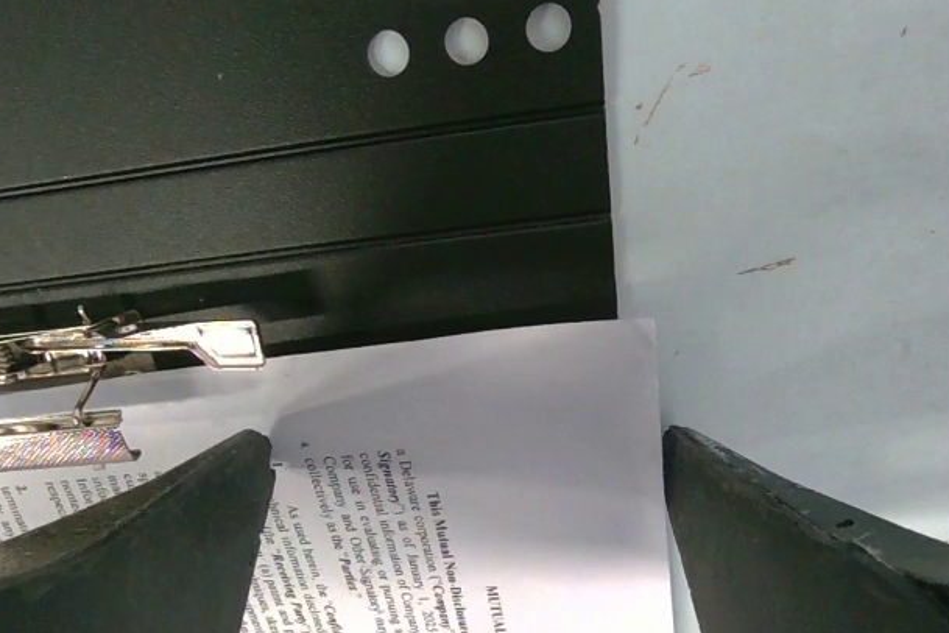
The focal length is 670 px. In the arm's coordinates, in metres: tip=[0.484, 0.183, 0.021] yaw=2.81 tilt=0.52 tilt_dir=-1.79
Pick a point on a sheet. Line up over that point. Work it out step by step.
Sheet: pixel (486, 502)
Going straight down, the gripper lands at: (464, 439)
Error right in the image ≈ 0.005 m
Error up in the image ≈ -0.017 m
Image right, in the arm's axes = (cos(yaw), sin(yaw)) = (cos(2.81), sin(2.81)) = (-0.946, 0.326)
Image up, in the arm's axes = (-sin(yaw), cos(yaw)) = (-0.326, -0.946)
Move = error right * image right + error up * image up = 0.005 * (-0.946, 0.326) + (-0.017) * (-0.326, -0.946) = (0.001, 0.018) m
Goal = tip + move = (0.484, 0.183) + (0.001, 0.018) = (0.485, 0.201) m
Length of the move = sqrt(0.001^2 + 0.018^2) = 0.018 m
Lined up before moving (within 0.02 m)? 0.018 < 0.02, so yes
